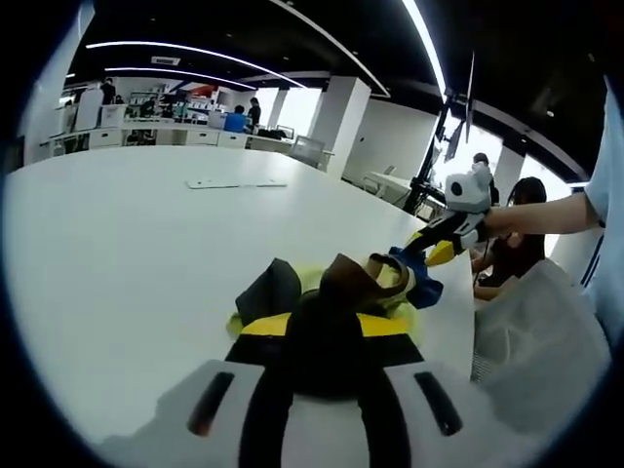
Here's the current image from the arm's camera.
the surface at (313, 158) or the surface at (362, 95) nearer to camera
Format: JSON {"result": "surface at (313, 158)"}
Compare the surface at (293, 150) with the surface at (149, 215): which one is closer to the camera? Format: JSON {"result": "surface at (149, 215)"}
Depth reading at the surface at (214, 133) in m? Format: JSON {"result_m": 1.89}
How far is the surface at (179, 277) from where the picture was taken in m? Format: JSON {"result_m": 0.17}
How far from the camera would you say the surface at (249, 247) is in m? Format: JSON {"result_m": 0.27}
